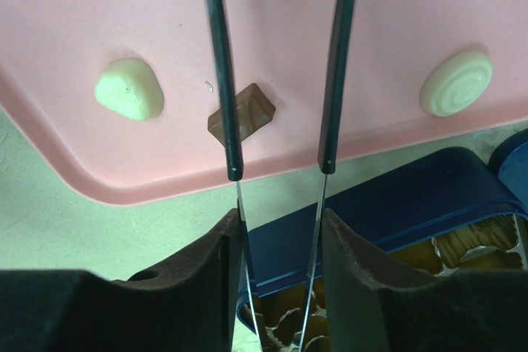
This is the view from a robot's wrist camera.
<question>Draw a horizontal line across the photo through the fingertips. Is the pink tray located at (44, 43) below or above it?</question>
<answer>above</answer>
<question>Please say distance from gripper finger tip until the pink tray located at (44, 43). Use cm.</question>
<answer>~14.7 cm</answer>
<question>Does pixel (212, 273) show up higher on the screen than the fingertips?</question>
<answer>no</answer>
